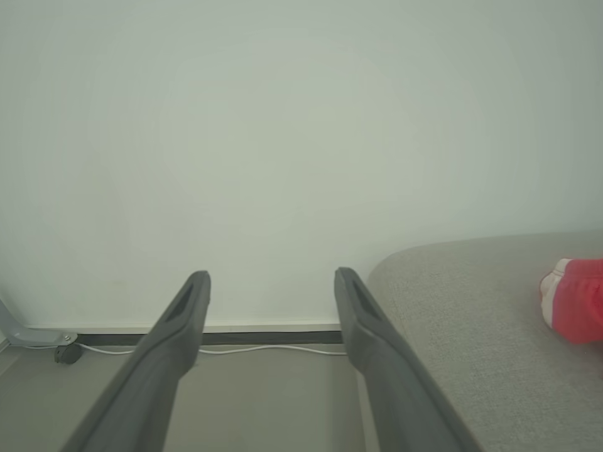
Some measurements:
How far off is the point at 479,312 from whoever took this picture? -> 12.9 in, roughly.
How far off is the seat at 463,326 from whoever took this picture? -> 12.5 in, roughly.
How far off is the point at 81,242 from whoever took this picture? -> 27.0 in, roughly.
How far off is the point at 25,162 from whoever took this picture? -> 23.6 in, roughly.
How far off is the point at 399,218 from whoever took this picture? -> 25.2 in, roughly.
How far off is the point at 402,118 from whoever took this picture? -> 22.0 in, roughly.
